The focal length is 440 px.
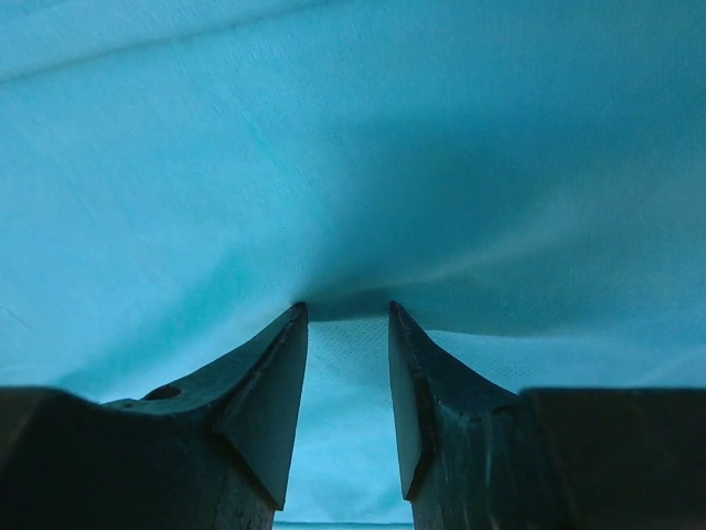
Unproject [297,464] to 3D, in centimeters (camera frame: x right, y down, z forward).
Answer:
(-3.0, 9.5, 20.3)

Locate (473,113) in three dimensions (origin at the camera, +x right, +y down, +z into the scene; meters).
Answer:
(0.028, -0.037, 0.107)

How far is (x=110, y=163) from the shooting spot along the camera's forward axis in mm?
126

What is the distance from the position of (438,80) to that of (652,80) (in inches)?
1.92

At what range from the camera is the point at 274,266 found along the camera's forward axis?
0.14 m

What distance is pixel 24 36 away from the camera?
10.8 centimetres

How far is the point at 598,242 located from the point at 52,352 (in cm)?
20.7

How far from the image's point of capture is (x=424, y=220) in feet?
0.41

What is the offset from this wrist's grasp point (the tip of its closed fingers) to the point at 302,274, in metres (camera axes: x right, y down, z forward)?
(-0.014, -0.015, -0.008)

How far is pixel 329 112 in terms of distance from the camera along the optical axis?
0.364ft

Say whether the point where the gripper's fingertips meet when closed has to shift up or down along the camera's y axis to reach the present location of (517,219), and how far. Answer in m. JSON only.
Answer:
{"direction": "up", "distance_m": 0.031}

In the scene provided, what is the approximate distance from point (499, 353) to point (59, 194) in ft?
0.50

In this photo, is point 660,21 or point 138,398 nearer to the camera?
point 660,21

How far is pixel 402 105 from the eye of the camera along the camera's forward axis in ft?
0.35

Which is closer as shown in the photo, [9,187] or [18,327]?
[9,187]

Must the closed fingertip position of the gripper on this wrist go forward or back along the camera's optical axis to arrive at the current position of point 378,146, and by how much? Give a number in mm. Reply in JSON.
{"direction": "back", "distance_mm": 35}

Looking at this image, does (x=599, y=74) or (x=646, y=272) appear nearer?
(x=599, y=74)

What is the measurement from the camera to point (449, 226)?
0.13m

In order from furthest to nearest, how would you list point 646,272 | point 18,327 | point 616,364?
point 18,327, point 616,364, point 646,272

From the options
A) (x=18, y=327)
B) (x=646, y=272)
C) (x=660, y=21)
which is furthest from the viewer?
(x=18, y=327)

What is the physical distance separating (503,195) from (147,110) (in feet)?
0.33

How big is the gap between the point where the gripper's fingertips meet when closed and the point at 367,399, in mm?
43

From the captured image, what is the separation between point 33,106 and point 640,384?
211mm

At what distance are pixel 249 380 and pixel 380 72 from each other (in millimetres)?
76

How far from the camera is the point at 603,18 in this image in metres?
0.09

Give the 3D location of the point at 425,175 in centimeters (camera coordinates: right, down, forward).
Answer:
(1.7, -2.4, 11.8)

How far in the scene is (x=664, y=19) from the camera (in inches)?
3.63
